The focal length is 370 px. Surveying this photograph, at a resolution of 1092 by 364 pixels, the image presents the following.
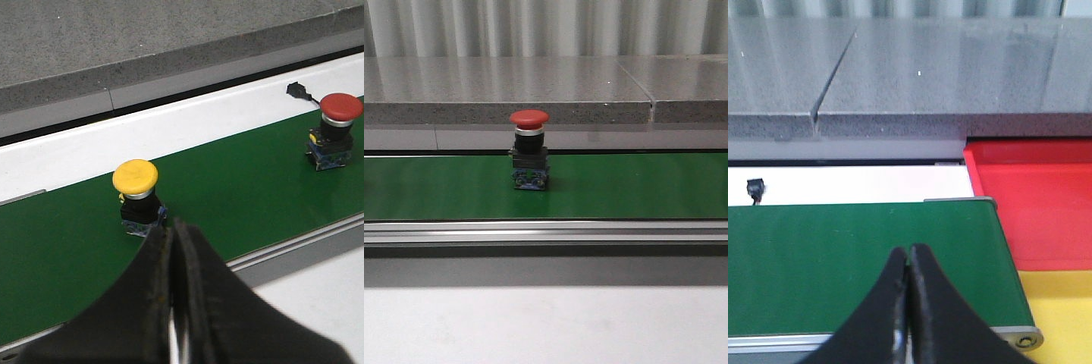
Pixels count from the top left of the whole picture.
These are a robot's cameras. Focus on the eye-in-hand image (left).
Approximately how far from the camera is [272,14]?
1.890 ft

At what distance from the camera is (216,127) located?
555 mm

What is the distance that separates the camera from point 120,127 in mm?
566

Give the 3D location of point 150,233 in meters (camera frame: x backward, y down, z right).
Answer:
(-0.115, 0.016, -0.010)

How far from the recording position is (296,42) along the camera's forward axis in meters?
0.591

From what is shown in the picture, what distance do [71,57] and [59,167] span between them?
160 mm

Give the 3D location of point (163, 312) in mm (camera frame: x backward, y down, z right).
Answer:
(-77, 27, -4)

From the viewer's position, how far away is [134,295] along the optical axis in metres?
0.077

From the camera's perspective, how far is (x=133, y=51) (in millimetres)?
530

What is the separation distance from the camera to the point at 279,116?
56.1 cm

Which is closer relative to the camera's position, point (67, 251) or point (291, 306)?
point (67, 251)

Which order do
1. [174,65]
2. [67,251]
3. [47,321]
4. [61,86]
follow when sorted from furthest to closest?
[174,65] > [61,86] > [67,251] > [47,321]

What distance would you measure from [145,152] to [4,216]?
21.1 cm

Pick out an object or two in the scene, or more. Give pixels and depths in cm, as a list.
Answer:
- red mushroom-head push button (341, 109): 34.7 cm
- green conveyor belt (247, 190): 38.3 cm
- yellow mushroom-head push button (134, 177): 31.1 cm

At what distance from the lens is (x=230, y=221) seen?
0.359 meters

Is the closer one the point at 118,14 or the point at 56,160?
the point at 56,160

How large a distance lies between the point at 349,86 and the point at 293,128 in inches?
9.09

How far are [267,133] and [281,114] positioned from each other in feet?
0.474
